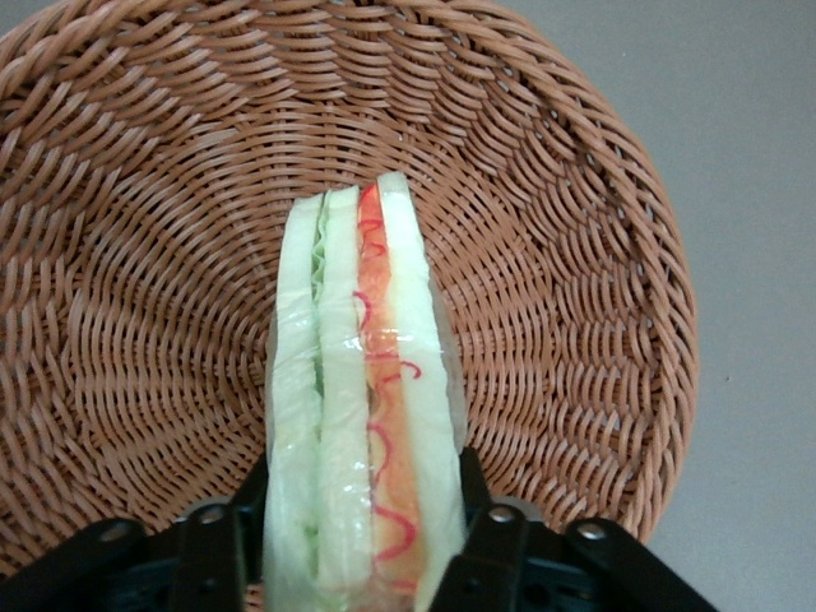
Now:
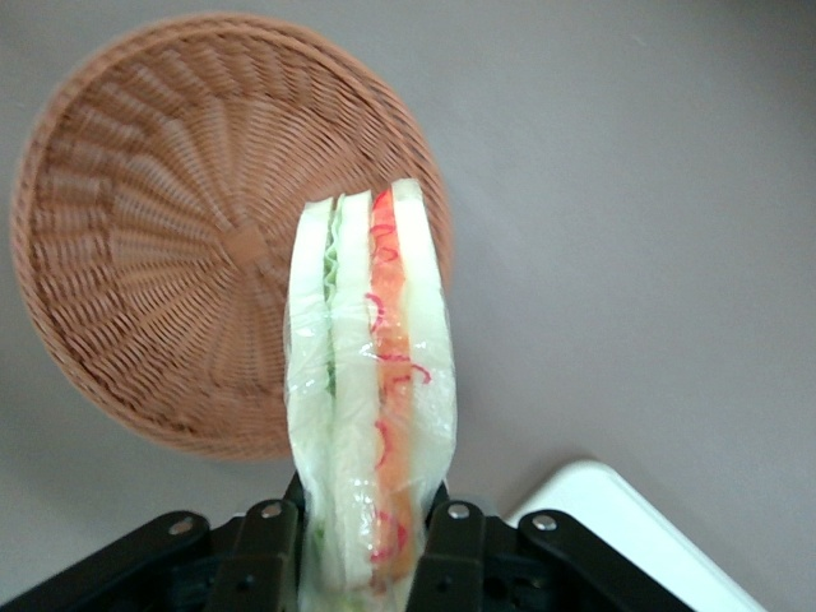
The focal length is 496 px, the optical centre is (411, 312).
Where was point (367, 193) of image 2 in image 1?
moved
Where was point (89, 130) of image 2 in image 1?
[50, 123]
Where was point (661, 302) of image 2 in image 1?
out of view
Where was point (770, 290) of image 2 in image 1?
out of view
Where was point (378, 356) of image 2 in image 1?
moved
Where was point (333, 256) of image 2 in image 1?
moved
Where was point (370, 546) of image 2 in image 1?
moved
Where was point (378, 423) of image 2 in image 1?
moved
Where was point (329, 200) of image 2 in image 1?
moved
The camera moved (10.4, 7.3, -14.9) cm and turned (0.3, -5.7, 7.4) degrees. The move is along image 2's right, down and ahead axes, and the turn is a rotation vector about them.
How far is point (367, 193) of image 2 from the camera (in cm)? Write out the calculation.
Same point in image 1: it moved, so can't triangulate
Depth ~ 19.9 cm
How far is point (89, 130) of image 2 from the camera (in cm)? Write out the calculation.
Same point in image 1: (50, 123)
Lens distortion: small
Corrected for the turn = (50, 123) rotated by (-0.3, 5.7, -7.4) degrees = (102, 180)
Disparity in y = 180 - 130 = 50 px
Pixels from centre = 180 - 312 = -132 px
Depth = (focal length * move down - pixels from centre * move ahead) / disparity = (496 * 7.3 - (-132) * (-14.9)) / 50 = (3620.8 - 1966.8) / 50 = 1654 / 50 = 33.1 cm
